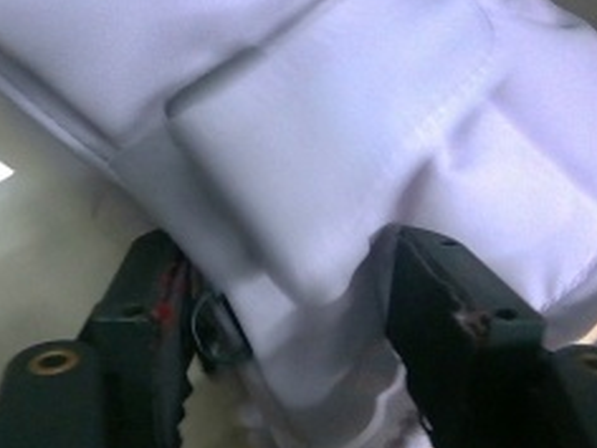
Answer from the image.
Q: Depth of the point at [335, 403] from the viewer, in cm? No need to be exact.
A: Roughly 10 centimetres.
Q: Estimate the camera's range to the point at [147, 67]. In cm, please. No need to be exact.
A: Roughly 9 centimetres.
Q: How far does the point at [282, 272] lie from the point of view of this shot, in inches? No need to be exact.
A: Roughly 4 inches.
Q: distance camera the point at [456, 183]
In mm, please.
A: Roughly 106 millimetres.
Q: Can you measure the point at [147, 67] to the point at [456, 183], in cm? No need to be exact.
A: Roughly 6 centimetres.
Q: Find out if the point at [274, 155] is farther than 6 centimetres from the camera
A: Yep.
